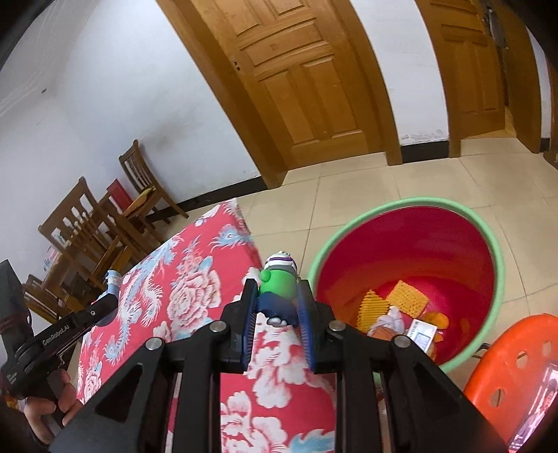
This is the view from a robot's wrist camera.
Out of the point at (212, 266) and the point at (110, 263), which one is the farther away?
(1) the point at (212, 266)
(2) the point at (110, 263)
(2) the point at (110, 263)
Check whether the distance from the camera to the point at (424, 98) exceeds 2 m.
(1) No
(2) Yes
(1) No
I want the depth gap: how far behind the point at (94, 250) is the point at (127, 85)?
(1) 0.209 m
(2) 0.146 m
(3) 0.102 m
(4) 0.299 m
(1) 0.209 m
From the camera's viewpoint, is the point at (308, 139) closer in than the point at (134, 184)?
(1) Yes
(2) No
(1) Yes
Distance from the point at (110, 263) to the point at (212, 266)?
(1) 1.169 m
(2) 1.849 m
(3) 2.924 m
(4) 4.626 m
(1) 1.169 m
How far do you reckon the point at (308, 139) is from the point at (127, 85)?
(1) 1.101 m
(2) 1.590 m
(2) 1.590 m
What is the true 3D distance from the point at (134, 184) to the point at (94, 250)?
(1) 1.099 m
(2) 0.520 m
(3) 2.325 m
(1) 1.099 m
